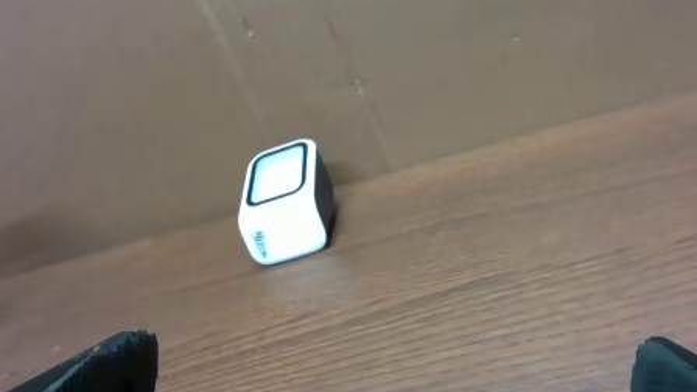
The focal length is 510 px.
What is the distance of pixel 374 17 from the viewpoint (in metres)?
0.565

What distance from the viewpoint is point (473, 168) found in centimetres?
56.9

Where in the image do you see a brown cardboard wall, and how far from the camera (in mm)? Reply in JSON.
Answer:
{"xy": [525, 5], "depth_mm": 519}

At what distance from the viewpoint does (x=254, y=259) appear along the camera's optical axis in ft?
1.945

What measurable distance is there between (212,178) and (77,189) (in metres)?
0.234

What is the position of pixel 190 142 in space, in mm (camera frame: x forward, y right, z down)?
(710, -214, -74)

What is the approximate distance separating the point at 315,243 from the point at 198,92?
277 millimetres

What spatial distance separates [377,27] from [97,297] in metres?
0.488

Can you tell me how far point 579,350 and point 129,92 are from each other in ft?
2.059

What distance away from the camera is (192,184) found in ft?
2.450

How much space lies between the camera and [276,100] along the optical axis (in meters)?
0.647

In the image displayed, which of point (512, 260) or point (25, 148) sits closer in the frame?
point (512, 260)

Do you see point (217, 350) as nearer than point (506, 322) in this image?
No

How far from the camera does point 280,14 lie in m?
0.589

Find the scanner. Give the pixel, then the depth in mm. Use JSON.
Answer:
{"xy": [283, 203], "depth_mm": 534}

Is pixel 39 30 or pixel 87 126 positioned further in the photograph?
pixel 87 126

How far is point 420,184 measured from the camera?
588 millimetres

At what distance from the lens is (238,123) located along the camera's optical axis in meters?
0.677

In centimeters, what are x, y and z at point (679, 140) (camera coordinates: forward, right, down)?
(45.2, 31.6, -5.2)
